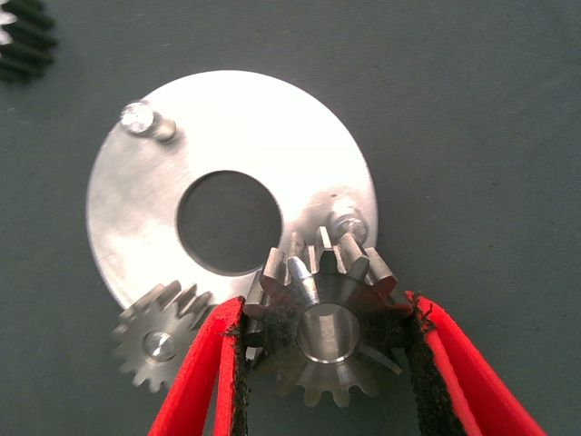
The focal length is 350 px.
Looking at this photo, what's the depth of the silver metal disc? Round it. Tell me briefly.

About 15 centimetres.

